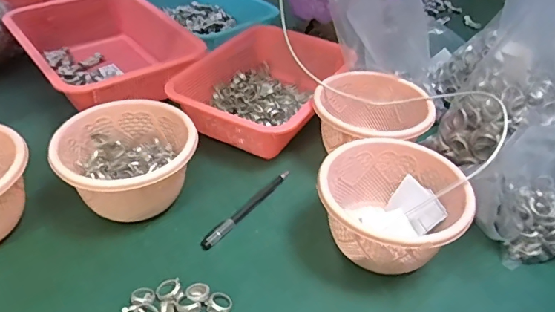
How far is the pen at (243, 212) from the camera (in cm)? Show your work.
Edge pixels: (201, 248), (285, 171)
True size across the view ≈ 13.2 cm
Apparent size = √((285 − 201)² + (248 − 171)²) = 114 px
Focal length ≈ 440 px
Depth = focal length × true size ÷ apparent size = 440 × 13.2 ÷ 114 = 50.9 cm
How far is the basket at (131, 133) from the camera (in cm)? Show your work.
Edge pixels: (48, 149), (196, 149)
True size across the view ≈ 17.0 cm
Apparent size = 196 − 48 = 148 px
Depth = focal length × true size ÷ apparent size = 440 × 17.0 ÷ 148 = 50.5 cm
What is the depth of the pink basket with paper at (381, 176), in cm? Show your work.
Edge pixels: (320, 200), (476, 200)
True size across the view ≈ 16.3 cm
Apparent size = 476 − 320 = 156 px
Depth = focal length × true size ÷ apparent size = 440 × 16.3 ÷ 156 = 46.0 cm
